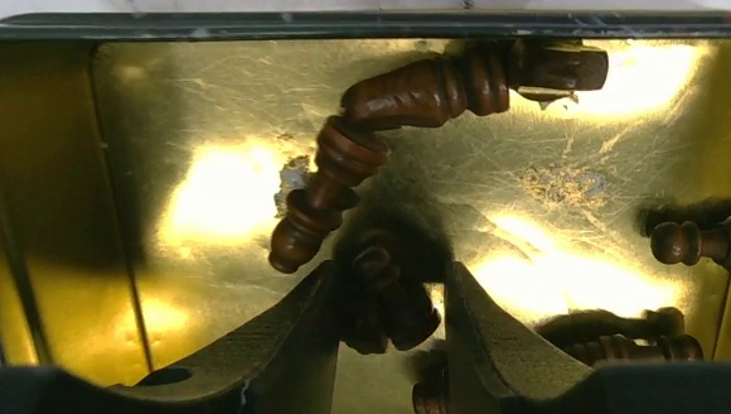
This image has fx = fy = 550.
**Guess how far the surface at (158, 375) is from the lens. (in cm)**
7.7

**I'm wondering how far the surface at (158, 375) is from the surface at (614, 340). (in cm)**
12.1

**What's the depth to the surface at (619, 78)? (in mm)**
131

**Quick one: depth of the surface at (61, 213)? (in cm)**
12.9

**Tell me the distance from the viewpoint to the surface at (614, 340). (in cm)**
14.6

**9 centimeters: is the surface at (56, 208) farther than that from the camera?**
yes

